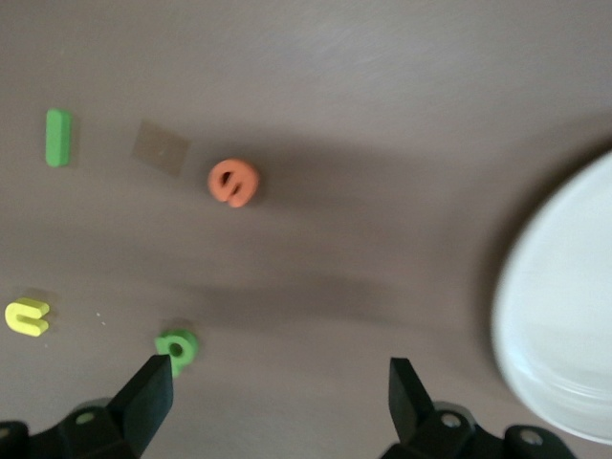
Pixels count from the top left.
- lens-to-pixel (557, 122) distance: 19.6cm
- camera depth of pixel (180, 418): 27.6cm
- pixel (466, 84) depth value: 19.4cm
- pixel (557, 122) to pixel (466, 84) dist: 5.4cm
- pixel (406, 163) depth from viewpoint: 20.8cm
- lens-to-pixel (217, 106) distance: 20.5cm
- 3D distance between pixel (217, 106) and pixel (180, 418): 22.7cm
